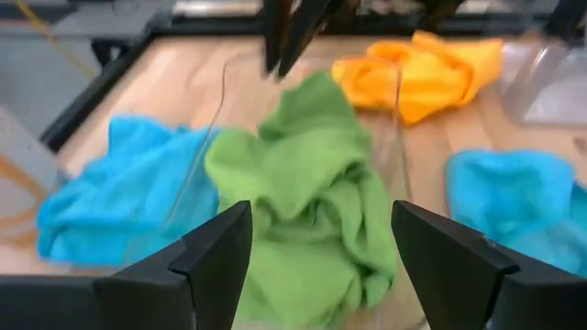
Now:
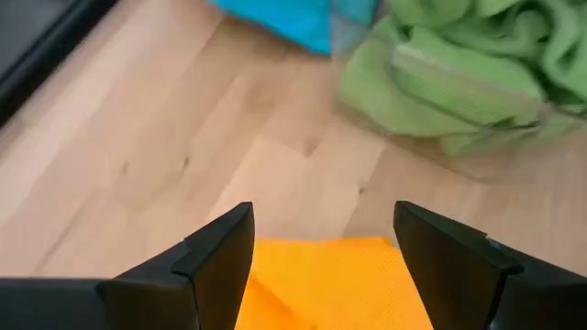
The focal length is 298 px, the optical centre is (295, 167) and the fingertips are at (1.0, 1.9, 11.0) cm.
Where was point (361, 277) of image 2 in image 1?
out of view
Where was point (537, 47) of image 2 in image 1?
[338, 228]
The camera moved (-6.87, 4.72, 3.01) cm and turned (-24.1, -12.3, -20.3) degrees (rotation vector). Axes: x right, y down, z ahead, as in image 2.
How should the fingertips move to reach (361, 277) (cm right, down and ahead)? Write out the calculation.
Same point in image 1: out of view, so can't triangulate
Depth ≈ 18.8 cm
Right of the camera = (x − centre x) × depth ÷ focal length = (361 − 295) × 18.8 ÷ 298 = 4.2 cm
Down from the camera = (y − centre y) × depth ÷ focal length = (277 − 167) × 18.8 ÷ 298 = 6.9 cm
Offset = (right, down, depth) − fingertips = (4.2, 6.9, 18.8) − (1.0, 1.9, 11.0) = (3.2, 5.0, 7.8) cm
Between the fingers? no
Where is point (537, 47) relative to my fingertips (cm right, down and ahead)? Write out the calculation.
Same point in image 1: (338, 228)
Lens distortion: small
Corrected for the turn = (338, 228) rotated by (24.1, 12.3, 20.3) degrees = (403, 127)
Shift in x = 403 − 537 = -134 px
Pixels from centre = 403 − 295 = 108 px
Depth = (focal length × move right − pixels from centre × move ahead) ÷ shift = (298 × (-6.87) − 108 × 3.01) ÷ (-134) = (-2047.26 − 325.08) ÷ (-134) = -2372.34 ÷ (-134) = 17.7 cm
Right of the camera ≈ 14.5 cm
Down from the camera ≈ -7.3 cm
Offset = (right, down, depth) − fingertips = (14.5, -7.3, 17.7) − (1.0, 1.9, 11.0) = (13.5, -9.2, 6.7) cm
Between the fingers? no
